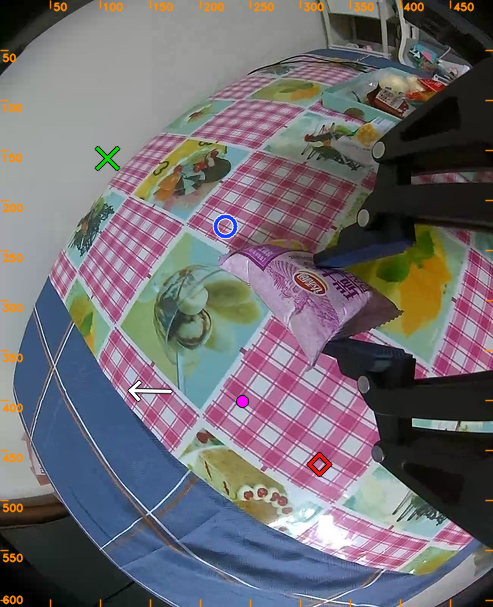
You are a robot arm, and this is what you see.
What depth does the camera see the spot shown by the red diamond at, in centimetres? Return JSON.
{"estimate_cm": 13.2}
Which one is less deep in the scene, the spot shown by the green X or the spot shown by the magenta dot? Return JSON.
{"estimate": "spot shown by the magenta dot"}
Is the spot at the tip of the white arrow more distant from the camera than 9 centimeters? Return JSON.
{"estimate": true}
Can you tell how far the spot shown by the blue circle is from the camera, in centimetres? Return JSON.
{"estimate_cm": 20.5}
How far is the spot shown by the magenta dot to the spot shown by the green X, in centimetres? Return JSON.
{"estimate_cm": 39.3}
